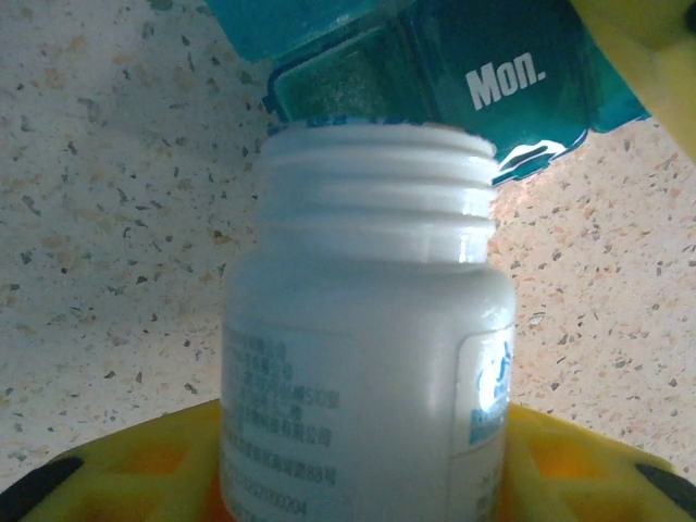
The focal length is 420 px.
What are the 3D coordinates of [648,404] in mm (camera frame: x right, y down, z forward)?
(107, 51, 149)

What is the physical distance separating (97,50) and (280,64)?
0.041 meters

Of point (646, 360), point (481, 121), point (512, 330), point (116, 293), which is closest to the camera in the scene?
point (512, 330)

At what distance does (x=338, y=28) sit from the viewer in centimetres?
8.0

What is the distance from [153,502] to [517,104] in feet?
0.305

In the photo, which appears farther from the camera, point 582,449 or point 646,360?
point 646,360

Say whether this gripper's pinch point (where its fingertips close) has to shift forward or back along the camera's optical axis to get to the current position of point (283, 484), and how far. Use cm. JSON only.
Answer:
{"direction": "back", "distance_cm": 3.7}

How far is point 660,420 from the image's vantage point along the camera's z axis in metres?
0.152

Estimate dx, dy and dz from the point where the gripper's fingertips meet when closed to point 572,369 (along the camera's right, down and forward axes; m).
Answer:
(0.073, 0.002, 0.045)

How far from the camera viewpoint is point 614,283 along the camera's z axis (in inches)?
5.05

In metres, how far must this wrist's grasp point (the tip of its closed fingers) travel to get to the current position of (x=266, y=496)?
0.038

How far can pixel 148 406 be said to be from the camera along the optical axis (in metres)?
0.122

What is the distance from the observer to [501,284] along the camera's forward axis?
0.204 feet

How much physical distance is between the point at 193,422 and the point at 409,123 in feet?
0.204

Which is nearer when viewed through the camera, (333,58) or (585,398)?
(333,58)

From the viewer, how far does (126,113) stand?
0.308 feet

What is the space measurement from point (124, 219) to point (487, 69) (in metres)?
0.088

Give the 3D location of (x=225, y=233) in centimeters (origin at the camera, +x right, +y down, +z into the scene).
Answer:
(-3.1, -0.7, 10.7)

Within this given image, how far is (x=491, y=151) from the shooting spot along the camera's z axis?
6.5 centimetres

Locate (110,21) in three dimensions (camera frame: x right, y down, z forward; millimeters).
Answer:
(-49, -50, 87)

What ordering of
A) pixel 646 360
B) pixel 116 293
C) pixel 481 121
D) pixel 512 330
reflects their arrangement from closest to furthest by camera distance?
1. pixel 512 330
2. pixel 481 121
3. pixel 116 293
4. pixel 646 360

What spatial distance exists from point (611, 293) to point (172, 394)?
5.33 inches

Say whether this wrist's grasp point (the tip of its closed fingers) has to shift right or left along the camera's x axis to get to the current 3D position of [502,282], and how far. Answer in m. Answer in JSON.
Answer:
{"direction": "right", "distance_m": 0.022}

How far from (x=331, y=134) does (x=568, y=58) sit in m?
0.060

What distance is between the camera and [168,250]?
10.6 cm

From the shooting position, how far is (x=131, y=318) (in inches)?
4.39
